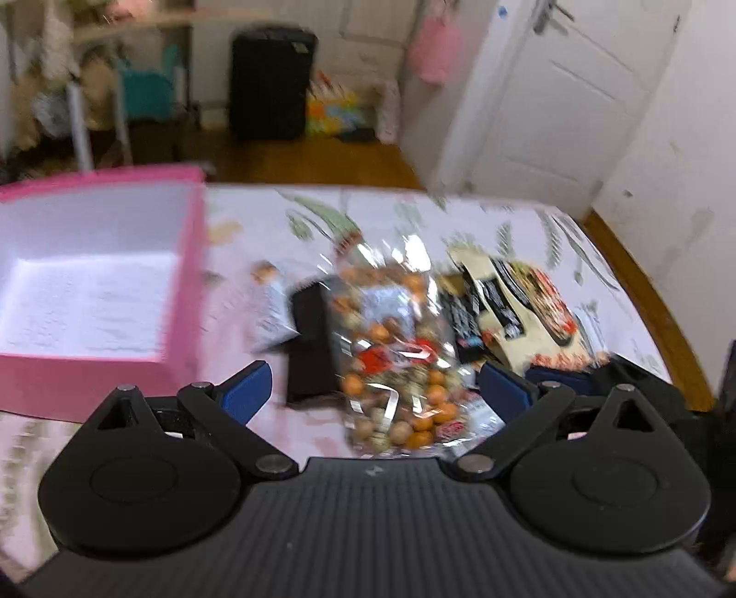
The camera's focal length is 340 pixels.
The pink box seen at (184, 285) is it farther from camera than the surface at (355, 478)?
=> yes
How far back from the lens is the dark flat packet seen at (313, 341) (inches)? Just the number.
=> 11.6
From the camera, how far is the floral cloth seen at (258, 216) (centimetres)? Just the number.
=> 41.2
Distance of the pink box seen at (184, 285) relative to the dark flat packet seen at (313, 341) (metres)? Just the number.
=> 0.122
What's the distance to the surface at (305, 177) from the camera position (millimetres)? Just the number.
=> 1308
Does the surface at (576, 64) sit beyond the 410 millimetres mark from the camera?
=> yes
